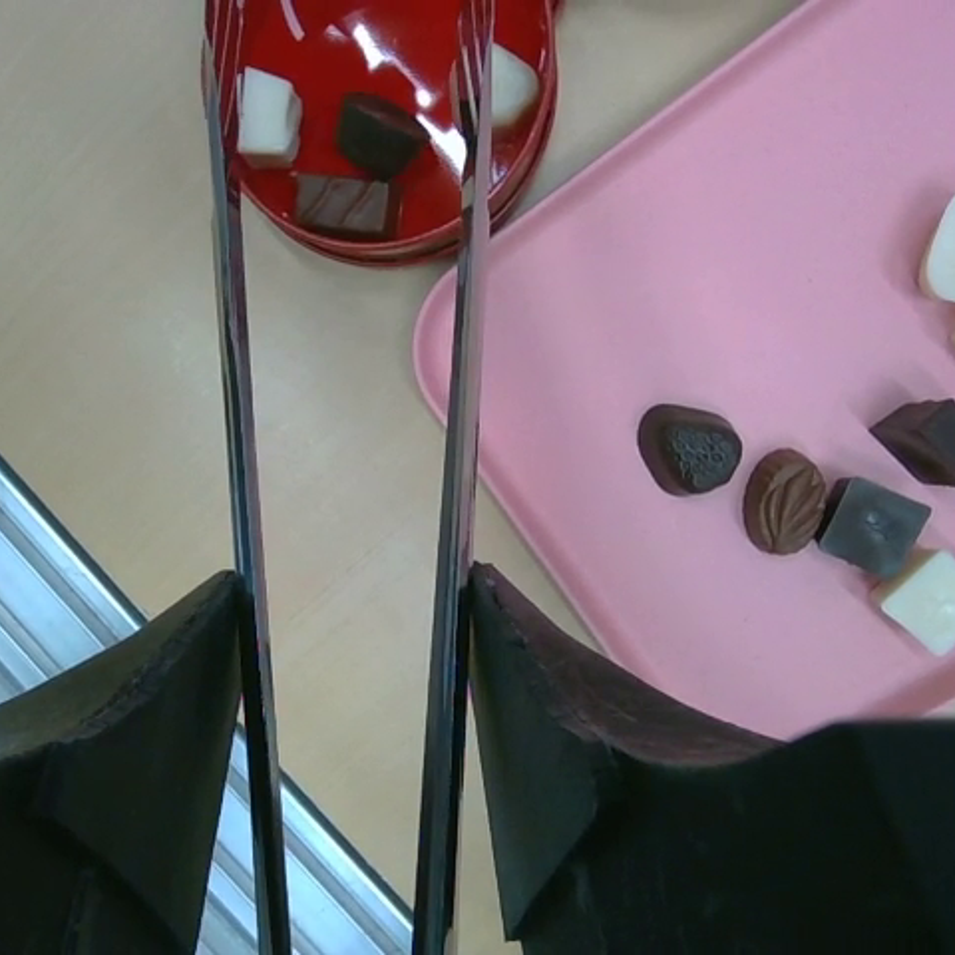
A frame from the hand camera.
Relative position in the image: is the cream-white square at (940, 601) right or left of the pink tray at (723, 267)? Right
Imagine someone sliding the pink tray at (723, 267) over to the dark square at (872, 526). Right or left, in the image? Right
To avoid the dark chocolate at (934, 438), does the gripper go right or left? Left
